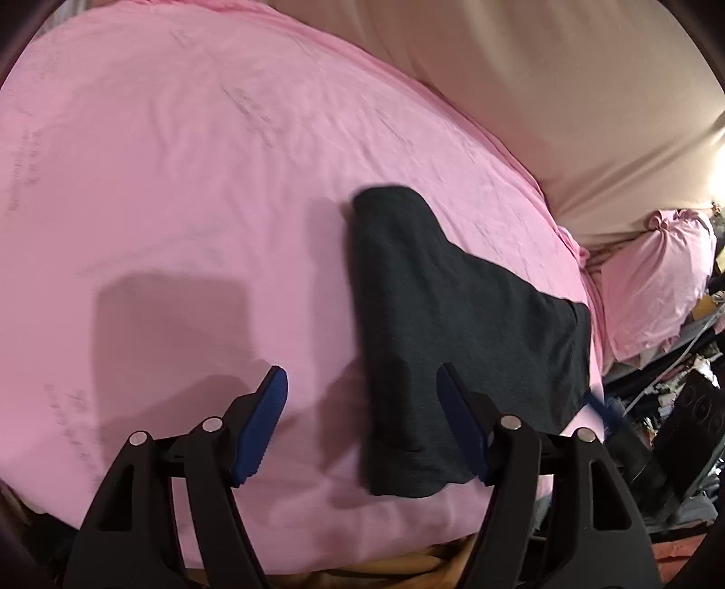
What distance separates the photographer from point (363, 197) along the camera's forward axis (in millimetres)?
219

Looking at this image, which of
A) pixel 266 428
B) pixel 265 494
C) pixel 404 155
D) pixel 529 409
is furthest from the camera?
pixel 404 155

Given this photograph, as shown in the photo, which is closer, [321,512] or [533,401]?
[321,512]

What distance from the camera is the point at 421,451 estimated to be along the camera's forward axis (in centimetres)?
14.7

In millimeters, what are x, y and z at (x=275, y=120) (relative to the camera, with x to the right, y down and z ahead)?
(-88, -180, 234)

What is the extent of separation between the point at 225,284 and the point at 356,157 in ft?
0.665

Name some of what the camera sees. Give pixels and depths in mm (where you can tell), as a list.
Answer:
- pink sheet (181,181): 157 mm
- folded dark pants (458,317)
- pink pillow (657,281)
- beige cloth (544,91): 326 mm

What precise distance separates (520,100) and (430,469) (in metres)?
0.593

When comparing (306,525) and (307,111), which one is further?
(307,111)

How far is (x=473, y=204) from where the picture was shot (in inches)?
15.29

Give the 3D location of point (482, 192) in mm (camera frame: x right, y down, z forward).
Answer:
(211, -183, 434)

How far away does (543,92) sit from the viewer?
330 mm

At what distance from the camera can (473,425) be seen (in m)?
0.077

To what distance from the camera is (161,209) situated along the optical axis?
0.466ft

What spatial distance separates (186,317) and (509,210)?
546 mm

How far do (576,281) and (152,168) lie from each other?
2.879 ft

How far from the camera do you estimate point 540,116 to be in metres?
0.386

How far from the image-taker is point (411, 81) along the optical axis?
43.0 centimetres
